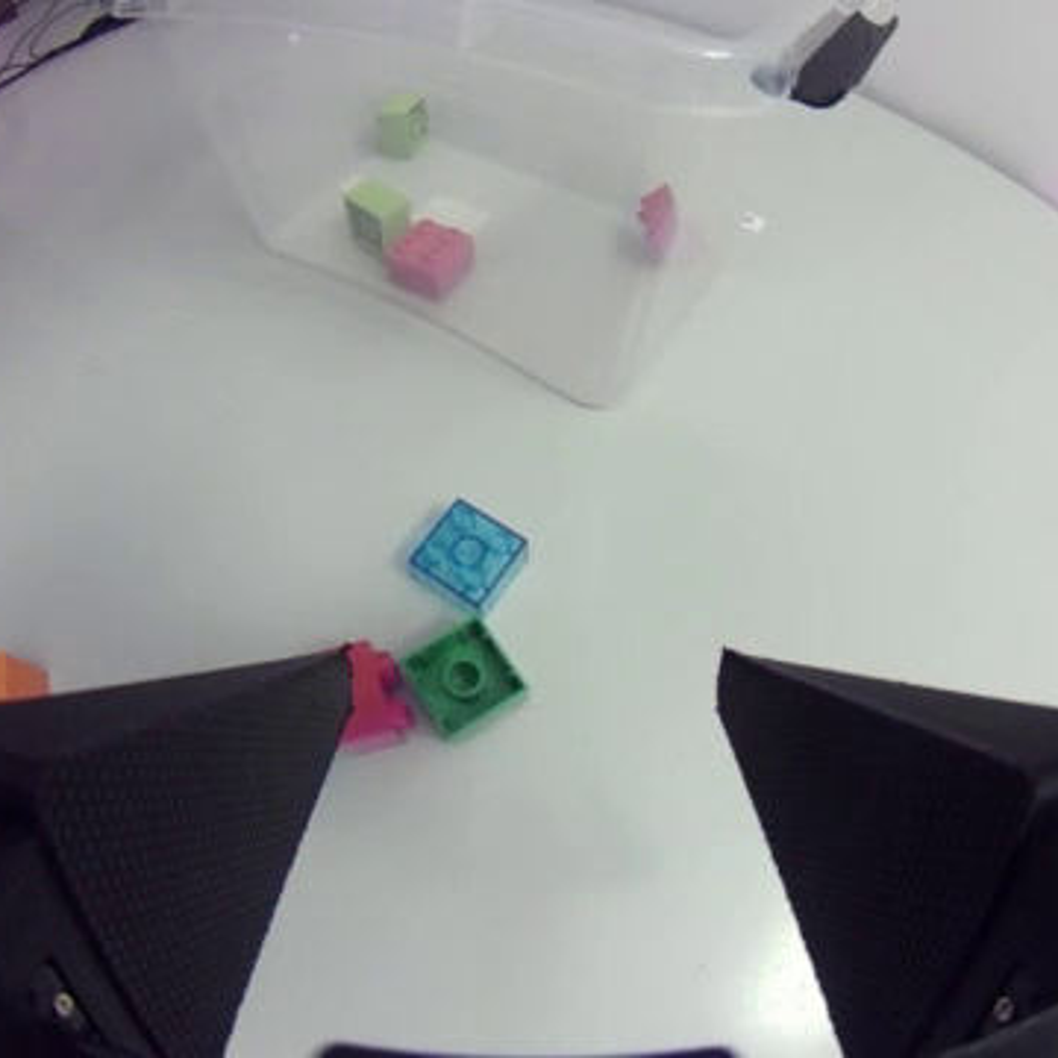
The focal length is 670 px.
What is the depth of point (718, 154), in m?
0.16
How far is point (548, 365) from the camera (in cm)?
28.2
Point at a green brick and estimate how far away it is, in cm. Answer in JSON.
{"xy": [468, 686], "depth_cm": 21.8}
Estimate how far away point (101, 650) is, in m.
0.23
